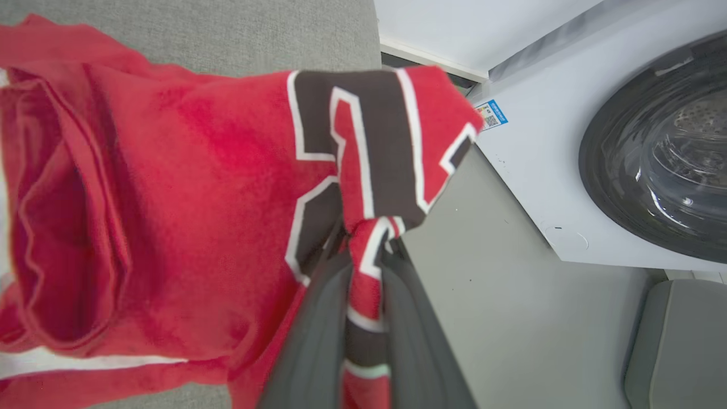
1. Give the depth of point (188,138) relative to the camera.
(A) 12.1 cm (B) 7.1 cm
(A)
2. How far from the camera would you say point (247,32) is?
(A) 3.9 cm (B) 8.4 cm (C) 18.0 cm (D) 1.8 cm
(C)
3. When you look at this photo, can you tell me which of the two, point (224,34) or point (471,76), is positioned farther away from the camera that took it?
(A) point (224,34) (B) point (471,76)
(B)
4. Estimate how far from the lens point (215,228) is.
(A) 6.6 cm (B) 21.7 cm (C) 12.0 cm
(C)
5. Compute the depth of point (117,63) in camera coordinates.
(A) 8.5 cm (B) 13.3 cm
(B)
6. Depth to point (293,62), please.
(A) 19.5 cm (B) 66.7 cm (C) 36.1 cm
(A)
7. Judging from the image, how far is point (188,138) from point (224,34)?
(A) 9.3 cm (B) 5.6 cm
(A)
